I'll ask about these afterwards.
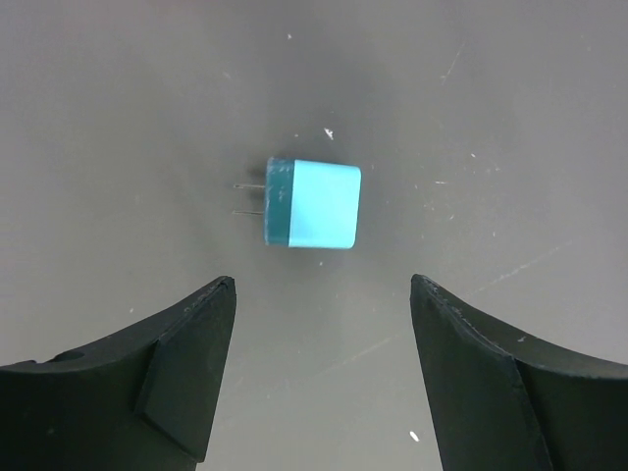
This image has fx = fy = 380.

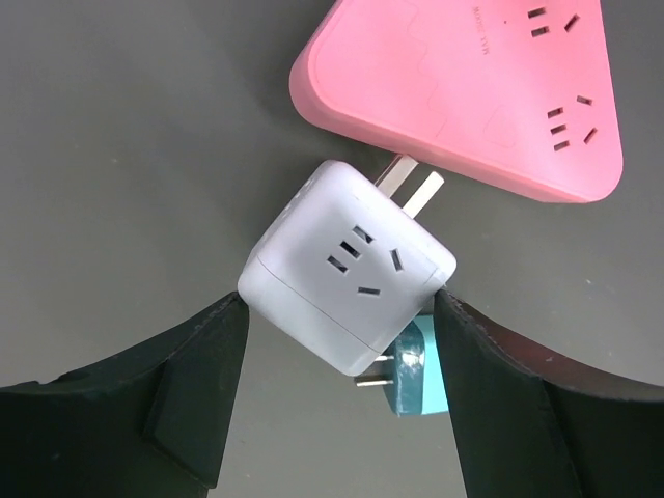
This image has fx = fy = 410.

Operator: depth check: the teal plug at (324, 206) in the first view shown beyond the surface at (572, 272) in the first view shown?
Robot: no
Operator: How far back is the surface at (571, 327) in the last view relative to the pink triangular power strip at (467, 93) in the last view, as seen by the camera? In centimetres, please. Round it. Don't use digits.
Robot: seven centimetres
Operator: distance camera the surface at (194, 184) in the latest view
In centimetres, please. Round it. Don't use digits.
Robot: eighteen centimetres
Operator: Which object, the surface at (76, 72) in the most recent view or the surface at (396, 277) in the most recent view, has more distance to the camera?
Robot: the surface at (76, 72) in the most recent view
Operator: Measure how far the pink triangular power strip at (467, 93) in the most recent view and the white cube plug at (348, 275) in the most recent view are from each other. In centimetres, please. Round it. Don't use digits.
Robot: seven centimetres
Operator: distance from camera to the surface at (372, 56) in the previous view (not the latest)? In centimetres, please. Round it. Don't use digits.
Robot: nineteen centimetres
